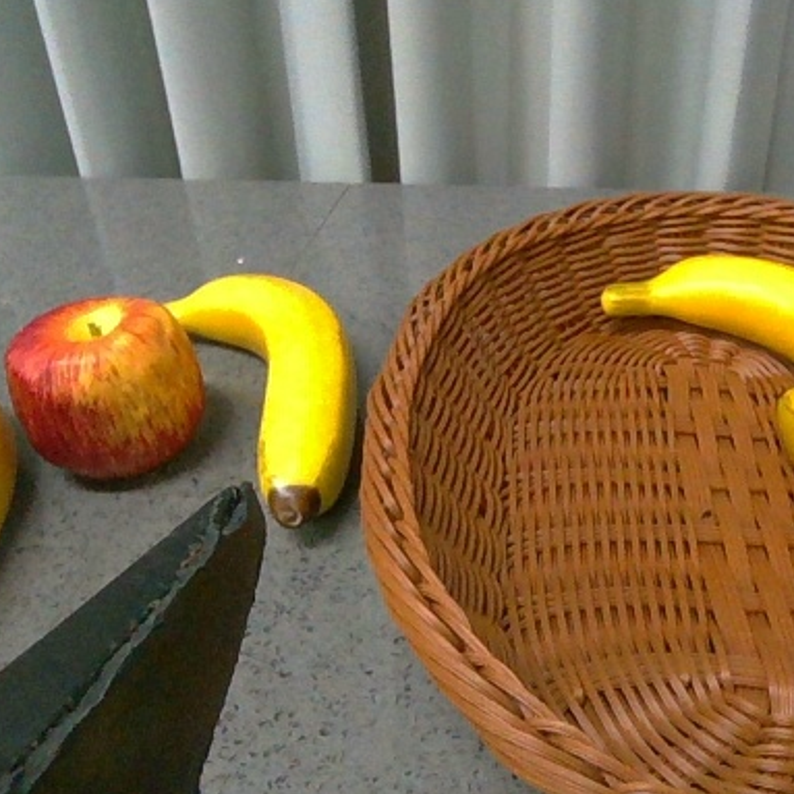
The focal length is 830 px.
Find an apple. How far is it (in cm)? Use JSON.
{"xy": [104, 380], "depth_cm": 31.3}
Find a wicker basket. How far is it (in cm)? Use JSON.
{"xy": [612, 571], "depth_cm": 28.3}
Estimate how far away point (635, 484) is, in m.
0.322
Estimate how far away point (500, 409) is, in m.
0.352
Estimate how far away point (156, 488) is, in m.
0.337
